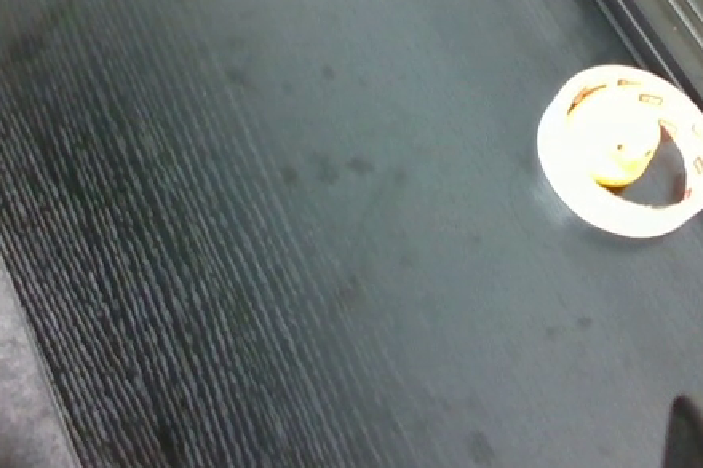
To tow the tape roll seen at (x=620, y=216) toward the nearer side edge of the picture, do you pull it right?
Yes

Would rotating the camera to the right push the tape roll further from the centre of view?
No

